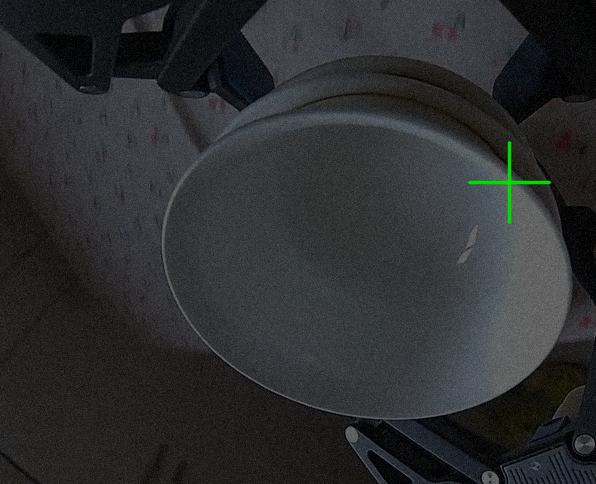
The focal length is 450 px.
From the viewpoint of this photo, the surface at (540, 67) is 90 millimeters away.
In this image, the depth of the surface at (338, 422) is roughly 1270 millimeters.
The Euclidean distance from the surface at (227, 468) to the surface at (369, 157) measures 933 millimeters.
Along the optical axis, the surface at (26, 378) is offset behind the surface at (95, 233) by 174 millimeters.
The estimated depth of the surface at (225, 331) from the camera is 141 millimeters.
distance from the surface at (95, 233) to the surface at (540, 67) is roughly 413 millimeters
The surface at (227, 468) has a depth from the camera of 892 millimeters.
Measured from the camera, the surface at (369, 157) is 127 millimeters away.
